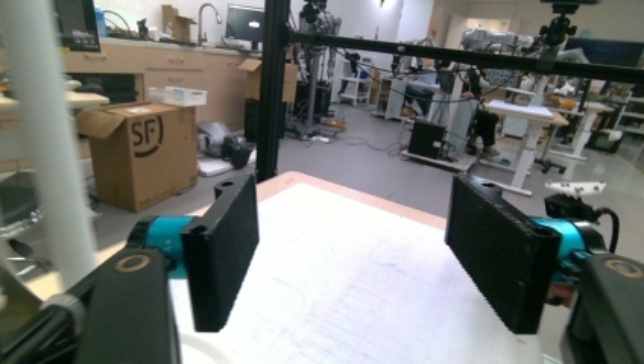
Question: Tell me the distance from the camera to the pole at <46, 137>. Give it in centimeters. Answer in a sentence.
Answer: It's roughly 16 centimeters from the lens.

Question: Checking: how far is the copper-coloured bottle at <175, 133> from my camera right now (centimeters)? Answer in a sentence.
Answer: I don't see a copper-coloured bottle.

